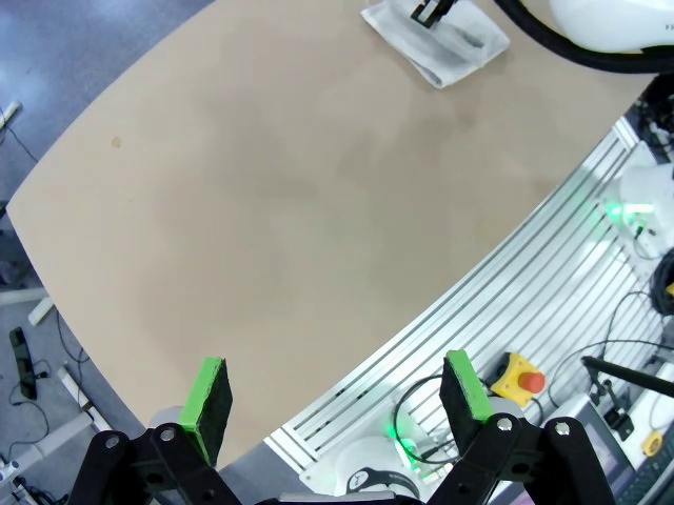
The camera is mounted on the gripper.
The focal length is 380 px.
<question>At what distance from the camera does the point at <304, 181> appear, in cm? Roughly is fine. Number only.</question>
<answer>52</answer>
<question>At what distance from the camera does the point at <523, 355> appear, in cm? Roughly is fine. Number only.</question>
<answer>67</answer>
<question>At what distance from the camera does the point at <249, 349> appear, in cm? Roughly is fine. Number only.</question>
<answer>52</answer>
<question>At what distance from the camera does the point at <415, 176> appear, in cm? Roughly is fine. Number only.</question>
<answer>53</answer>
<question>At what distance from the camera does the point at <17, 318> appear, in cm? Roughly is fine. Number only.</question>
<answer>137</answer>
